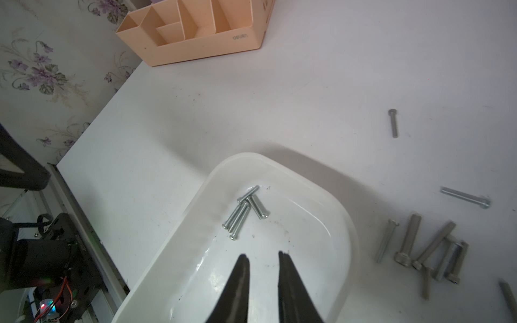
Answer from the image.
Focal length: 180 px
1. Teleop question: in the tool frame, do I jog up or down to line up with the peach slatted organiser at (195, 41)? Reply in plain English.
It's up in the gripper's frame.
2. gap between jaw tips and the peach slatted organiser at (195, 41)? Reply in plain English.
The peach slatted organiser is 42.5 cm away.
